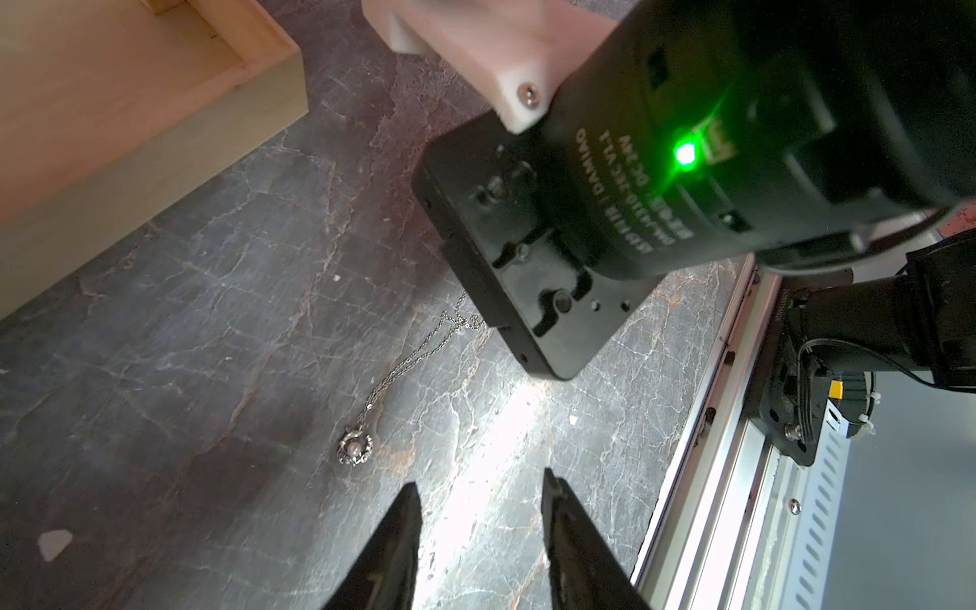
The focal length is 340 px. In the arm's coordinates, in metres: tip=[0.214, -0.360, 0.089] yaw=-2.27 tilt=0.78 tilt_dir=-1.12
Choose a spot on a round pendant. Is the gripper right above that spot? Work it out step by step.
Round pendant: pixel (357, 448)
Where the gripper would land: (423, 449)
Error right in the picture ~ -0.031 m
Error up in the picture ~ 0.003 m
Picture right, in the arm's axes = (cos(yaw), sin(yaw)) = (cos(-2.27), sin(-2.27)) = (-0.644, -0.765)
Picture up, in the arm's axes = (-sin(yaw), cos(yaw)) = (0.765, -0.644)
Move = error right * picture right + error up * picture up = -0.031 * (-0.644, -0.765) + 0.003 * (0.765, -0.644) = (0.022, 0.022) m
New position = tip + move = (0.214, -0.360) + (0.022, 0.022) = (0.236, -0.338) m
Distance to move = sqrt(0.022**2 + 0.022**2) = 0.031 m
Lined up (within 0.02 m)? 0.031 >= 0.02, so no
